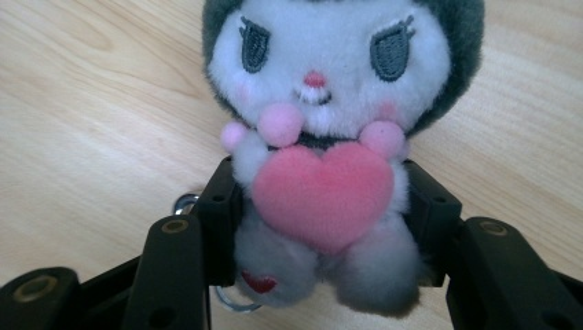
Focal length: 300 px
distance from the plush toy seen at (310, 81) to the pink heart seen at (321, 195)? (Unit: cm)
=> About 2.6 centimetres.
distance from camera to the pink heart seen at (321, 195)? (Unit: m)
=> 0.067 metres or so.
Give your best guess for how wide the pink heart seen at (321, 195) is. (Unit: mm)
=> Close to 28 millimetres.
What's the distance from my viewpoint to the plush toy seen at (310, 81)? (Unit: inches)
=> Maybe 2.7 inches.
